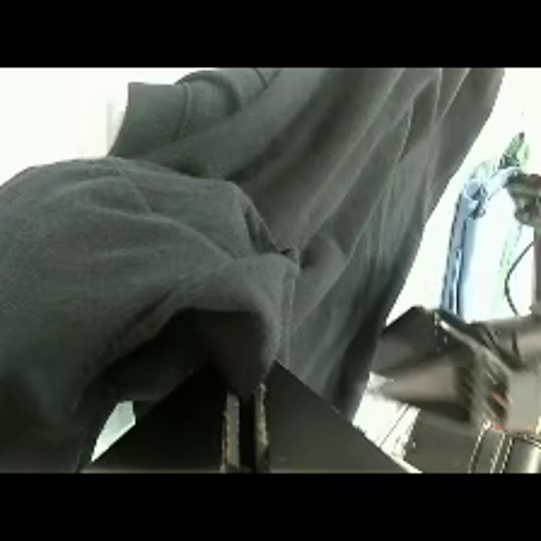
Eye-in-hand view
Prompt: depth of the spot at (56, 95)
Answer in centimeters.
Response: 18

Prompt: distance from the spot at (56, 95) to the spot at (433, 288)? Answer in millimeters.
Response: 544

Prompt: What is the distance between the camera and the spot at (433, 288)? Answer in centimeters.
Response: 65

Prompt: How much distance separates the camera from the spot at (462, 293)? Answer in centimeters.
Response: 75

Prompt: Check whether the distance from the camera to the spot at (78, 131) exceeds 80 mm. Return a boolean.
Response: true

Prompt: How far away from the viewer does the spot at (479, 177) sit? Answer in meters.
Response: 0.73

